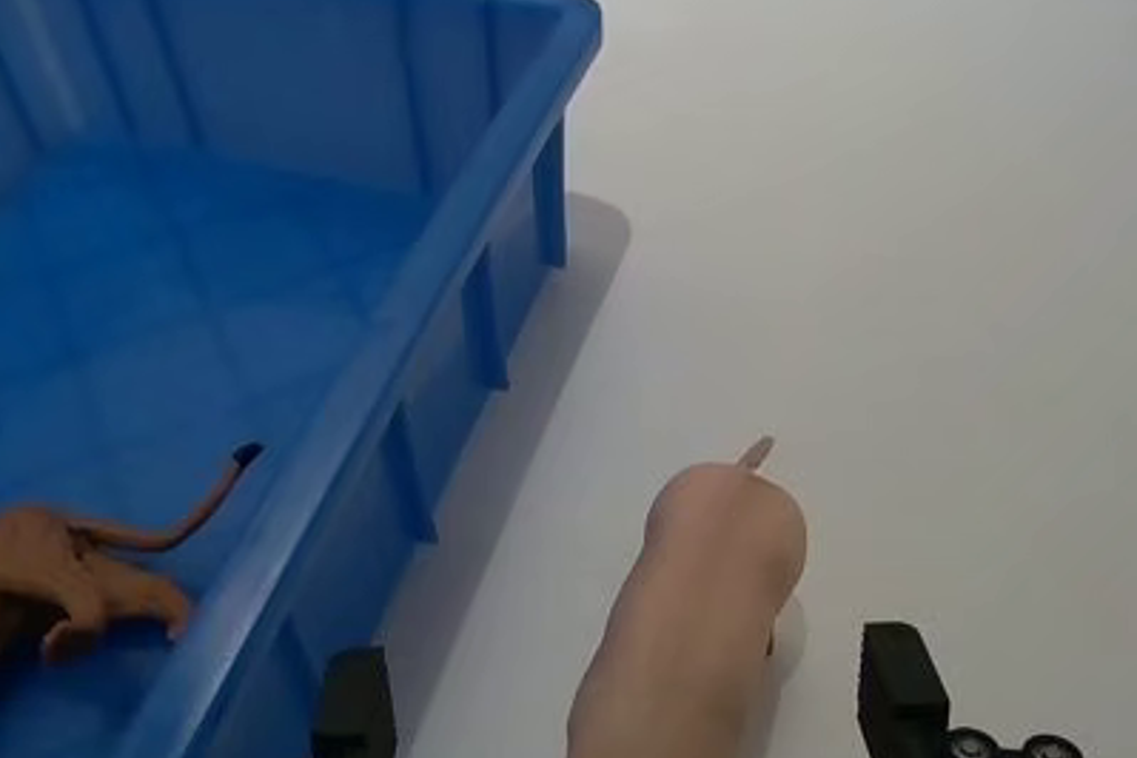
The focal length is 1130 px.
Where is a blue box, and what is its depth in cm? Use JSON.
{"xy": [528, 95], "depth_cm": 24.1}
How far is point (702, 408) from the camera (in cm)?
27.6
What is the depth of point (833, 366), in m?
0.285
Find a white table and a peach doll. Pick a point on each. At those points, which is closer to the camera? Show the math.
White table: at (1112, 269), depth ~ 30.8 cm
Peach doll: at (679, 668), depth ~ 18.1 cm
Depths: 18.1 < 30.8
Answer: peach doll
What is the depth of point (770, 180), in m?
0.333
